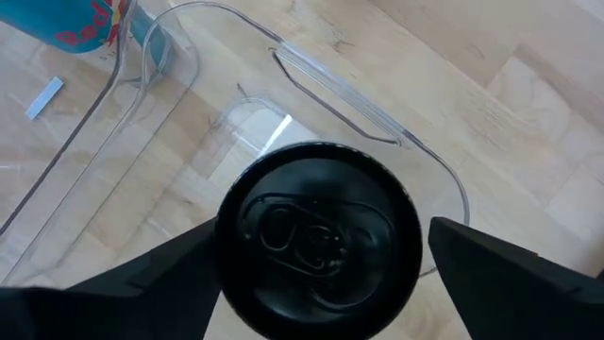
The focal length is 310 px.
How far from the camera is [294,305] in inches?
3.71

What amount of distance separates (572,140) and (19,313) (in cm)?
31.5

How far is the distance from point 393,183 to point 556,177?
8.59 inches

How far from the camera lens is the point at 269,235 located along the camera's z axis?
9.5 centimetres

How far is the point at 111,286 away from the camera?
0.189 feet

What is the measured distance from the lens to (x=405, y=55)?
0.236m

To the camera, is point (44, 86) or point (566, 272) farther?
point (44, 86)

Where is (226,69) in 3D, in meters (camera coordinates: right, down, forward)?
(-0.060, -0.080, 0.240)

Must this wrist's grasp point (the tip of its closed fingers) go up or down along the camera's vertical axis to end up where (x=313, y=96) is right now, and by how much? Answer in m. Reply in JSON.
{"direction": "up", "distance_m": 0.077}

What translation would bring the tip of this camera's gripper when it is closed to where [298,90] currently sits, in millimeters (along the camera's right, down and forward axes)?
(-14, -82, 129)

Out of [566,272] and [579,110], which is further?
[579,110]

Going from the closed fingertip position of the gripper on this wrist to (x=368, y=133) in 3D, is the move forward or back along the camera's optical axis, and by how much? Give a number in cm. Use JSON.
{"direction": "forward", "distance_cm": 12.8}

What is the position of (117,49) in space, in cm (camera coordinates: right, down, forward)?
(-11.2, -7.4, 18.3)

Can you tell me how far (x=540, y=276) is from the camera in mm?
64

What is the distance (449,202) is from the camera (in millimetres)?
235

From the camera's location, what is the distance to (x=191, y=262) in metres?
0.075

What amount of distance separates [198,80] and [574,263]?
32.4 centimetres

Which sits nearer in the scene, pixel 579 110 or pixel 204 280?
pixel 204 280

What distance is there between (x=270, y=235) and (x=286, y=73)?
173 millimetres

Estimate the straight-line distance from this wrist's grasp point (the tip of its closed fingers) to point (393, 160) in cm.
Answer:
14.3

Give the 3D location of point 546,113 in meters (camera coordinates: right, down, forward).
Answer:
(0.189, -0.045, 0.234)

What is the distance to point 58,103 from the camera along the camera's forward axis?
9.58 inches

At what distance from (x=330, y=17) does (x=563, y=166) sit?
21.4 cm

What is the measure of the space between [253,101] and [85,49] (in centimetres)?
11.0

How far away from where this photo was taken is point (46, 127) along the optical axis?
0.244 m
